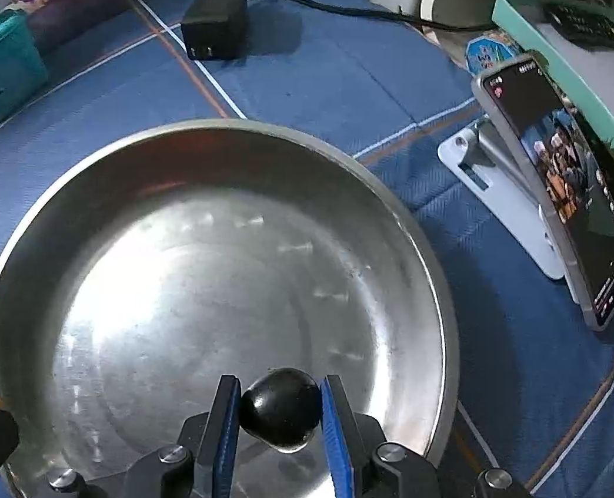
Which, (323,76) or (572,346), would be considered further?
(323,76)

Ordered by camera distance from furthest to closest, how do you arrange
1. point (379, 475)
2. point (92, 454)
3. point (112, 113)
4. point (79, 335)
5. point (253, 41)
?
1. point (253, 41)
2. point (112, 113)
3. point (79, 335)
4. point (92, 454)
5. point (379, 475)

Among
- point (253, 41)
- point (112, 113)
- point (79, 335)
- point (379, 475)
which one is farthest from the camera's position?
point (253, 41)

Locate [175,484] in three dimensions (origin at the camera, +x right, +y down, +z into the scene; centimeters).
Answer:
(-2.8, 5.1, 6.3)

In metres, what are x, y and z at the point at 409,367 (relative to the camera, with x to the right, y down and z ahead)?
(0.046, 0.051, 0.149)

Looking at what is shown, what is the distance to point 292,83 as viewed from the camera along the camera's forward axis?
0.237m

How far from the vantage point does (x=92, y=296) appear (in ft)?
0.561

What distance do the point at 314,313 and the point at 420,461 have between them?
0.107 meters

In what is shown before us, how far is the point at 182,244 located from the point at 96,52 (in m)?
0.241

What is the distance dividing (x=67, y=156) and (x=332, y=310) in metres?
0.208

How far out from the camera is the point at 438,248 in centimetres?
19.1

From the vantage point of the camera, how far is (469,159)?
8.30 inches

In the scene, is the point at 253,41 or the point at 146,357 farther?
the point at 253,41

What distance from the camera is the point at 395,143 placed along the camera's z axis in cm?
21.8

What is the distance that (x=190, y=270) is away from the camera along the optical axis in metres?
0.180

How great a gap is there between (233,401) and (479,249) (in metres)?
0.159

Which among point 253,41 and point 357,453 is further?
point 253,41

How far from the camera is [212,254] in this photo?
0.603 feet

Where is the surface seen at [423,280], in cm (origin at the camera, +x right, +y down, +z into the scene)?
(5.0, 1.3, 15.1)

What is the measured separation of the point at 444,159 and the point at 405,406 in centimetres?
15.1

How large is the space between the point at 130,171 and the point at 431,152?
18.0 cm

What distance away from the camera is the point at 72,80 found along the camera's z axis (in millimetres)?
247

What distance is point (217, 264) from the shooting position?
182 millimetres
